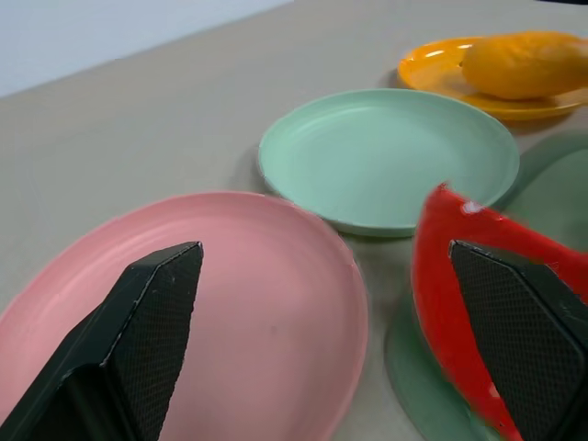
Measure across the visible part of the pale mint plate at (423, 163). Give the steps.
True size ≈ 18.3 cm
Edge pixels: (259, 163), (518, 163)
Size in pixels = 518 - 259 = 259 px
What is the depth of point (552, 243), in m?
0.126
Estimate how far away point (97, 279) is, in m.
0.228
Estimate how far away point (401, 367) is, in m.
0.173
